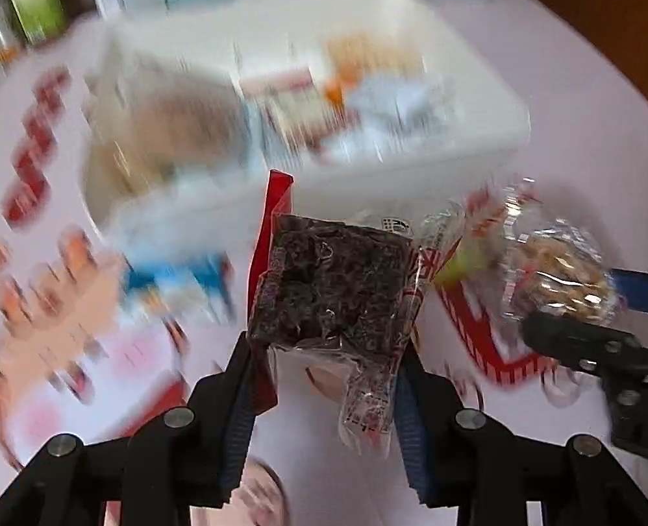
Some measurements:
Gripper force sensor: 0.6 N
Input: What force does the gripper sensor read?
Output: 0.6 N
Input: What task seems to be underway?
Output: Sorting or packing wrapped snacks
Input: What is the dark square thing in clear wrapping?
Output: A packaged snack
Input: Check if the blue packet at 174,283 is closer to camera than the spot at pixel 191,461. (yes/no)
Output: no
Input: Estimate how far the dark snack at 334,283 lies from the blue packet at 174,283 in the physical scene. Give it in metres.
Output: Somewhere around 0.174 meters.
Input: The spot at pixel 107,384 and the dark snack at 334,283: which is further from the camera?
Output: It's the spot at pixel 107,384.
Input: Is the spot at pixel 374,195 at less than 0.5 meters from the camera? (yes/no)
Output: yes
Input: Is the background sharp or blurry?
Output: Blurry
